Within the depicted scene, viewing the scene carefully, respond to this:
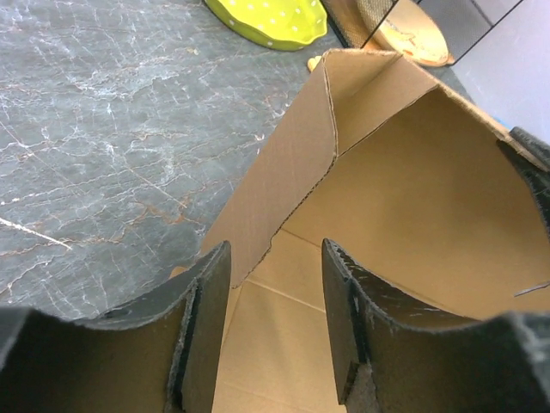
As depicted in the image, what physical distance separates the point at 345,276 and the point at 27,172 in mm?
250

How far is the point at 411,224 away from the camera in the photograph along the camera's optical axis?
269 millimetres

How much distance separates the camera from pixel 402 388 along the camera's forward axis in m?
0.060

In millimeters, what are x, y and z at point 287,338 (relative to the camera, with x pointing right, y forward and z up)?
(6, 271, -105)

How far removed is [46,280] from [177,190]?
11.4 cm

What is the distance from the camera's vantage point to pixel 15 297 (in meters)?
0.206

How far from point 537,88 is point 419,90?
604 mm

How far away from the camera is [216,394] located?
0.230 meters

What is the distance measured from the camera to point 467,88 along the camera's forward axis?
673mm

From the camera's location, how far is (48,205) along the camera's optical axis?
23.7 centimetres

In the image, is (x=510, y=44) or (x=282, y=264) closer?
(x=282, y=264)

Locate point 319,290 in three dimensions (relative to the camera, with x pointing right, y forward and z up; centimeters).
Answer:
(3.5, 30.4, -7.4)

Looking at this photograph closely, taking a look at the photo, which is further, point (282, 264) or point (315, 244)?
point (315, 244)

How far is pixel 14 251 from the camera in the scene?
216 mm

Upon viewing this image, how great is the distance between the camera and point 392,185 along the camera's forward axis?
24.8cm

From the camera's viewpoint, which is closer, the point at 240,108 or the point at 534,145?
the point at 534,145

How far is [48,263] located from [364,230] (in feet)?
0.779
